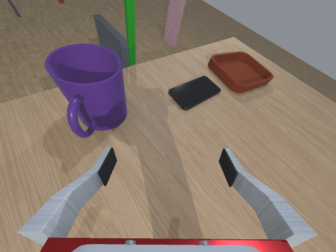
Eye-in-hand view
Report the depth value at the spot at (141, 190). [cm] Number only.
19.0
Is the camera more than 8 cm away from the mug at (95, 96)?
yes
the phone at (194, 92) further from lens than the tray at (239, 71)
no
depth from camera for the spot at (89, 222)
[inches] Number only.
6.3
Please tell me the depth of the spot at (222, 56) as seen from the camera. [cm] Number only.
42.7
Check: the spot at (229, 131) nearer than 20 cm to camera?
no
